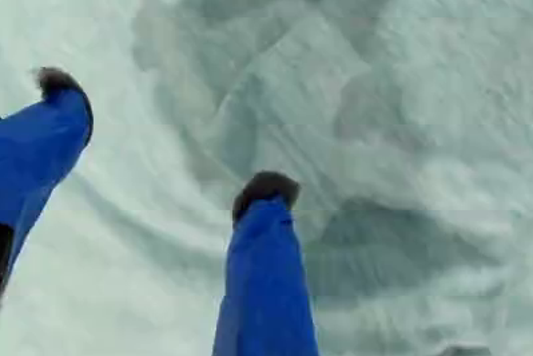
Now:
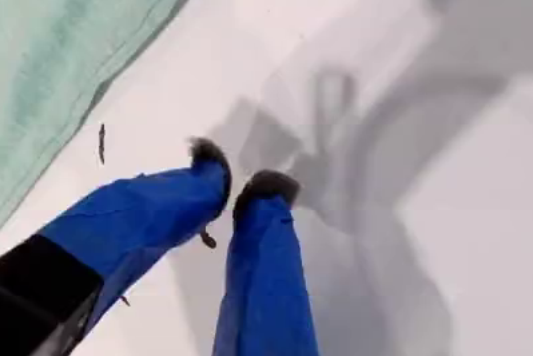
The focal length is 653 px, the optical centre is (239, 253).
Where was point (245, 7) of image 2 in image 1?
out of view
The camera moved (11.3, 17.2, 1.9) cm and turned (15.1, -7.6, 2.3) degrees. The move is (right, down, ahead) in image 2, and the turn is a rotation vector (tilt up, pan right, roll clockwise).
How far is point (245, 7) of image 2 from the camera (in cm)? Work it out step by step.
Same point in image 1: out of view, so can't triangulate
Estimated depth ≈ 14.5 cm
